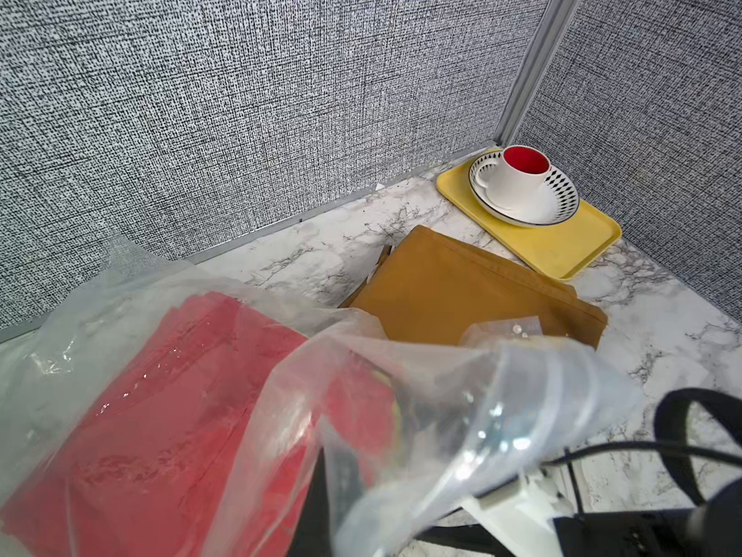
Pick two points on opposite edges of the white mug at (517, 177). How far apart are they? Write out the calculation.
Physical span ≈ 8.9 cm
Opposite edges: (501, 157), (532, 196)
Apparent span = √((532 - 501)² + (196 - 157)²) = 50 px
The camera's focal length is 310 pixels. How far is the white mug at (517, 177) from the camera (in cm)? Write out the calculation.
Depth = focal length × physical span / apparent span = 310 × 8.9 / 50 = 55.2 cm
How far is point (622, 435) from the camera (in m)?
0.395
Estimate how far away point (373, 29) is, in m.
0.470
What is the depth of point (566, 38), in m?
0.608
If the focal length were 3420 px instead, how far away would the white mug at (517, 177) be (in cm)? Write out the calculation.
Depth = focal length × physical span / apparent span = 3420 × 8.9 / 50 = 608.8 cm
